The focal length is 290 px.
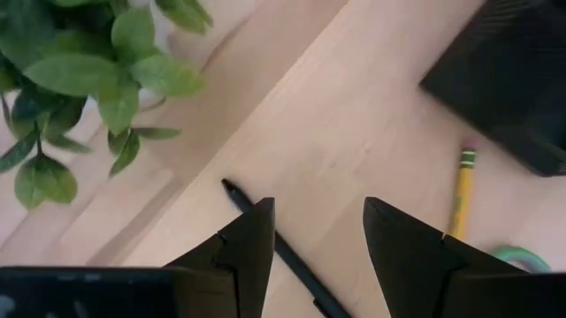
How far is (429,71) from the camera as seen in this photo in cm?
19.5

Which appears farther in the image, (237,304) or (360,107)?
(360,107)

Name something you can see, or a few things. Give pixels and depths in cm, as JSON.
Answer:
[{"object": "black pen", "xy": [283, 256], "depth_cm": 19.4}, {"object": "yellow pencil", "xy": [460, 194], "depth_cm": 19.2}]

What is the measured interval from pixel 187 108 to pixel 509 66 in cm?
22.1

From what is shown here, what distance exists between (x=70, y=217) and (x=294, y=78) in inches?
7.28

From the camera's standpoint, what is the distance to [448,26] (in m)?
0.198

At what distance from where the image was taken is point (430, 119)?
0.646ft

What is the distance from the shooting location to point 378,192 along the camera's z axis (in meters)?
0.196

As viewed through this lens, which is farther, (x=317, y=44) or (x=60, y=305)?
(x=317, y=44)

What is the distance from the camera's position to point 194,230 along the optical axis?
19.8 cm

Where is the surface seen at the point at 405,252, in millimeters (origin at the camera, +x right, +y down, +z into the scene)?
(28, 21, 67)

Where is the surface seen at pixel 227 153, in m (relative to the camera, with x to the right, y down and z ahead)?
(-0.040, -0.006, 0.199)

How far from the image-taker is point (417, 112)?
7.76 inches

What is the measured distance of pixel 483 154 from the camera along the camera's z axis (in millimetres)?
196

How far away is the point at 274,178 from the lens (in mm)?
198

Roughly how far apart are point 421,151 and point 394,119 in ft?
0.093

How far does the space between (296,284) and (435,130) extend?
0.143 meters

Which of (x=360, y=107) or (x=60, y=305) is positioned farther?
(x=360, y=107)
